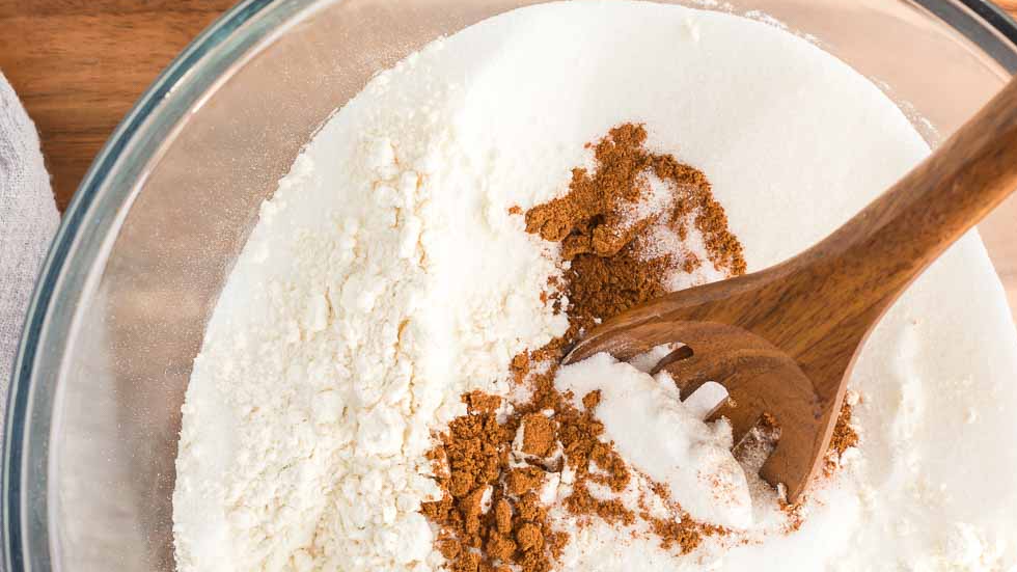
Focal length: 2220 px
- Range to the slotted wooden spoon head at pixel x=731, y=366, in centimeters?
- 45 cm.
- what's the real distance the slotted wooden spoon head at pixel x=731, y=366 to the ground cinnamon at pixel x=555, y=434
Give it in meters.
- 0.04 m.
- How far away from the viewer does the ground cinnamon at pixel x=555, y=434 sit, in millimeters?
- 448 mm.
